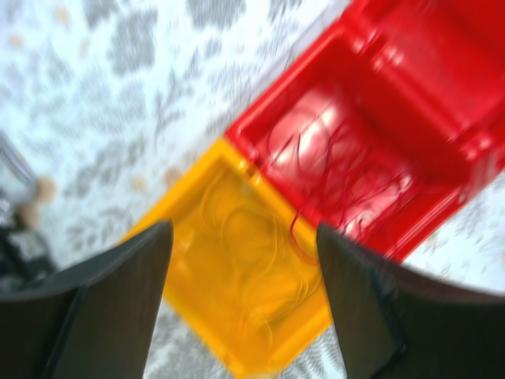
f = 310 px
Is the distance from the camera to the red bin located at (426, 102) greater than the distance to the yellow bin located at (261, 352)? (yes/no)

no

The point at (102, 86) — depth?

about 317 mm

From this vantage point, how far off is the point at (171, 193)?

about 234 mm

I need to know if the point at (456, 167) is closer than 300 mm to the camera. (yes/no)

yes

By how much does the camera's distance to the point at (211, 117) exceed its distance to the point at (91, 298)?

about 234 mm

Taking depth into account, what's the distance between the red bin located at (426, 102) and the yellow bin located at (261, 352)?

about 238 mm

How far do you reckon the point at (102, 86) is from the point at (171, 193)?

about 166 mm

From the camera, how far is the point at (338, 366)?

about 304 mm

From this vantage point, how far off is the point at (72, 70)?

about 320 mm

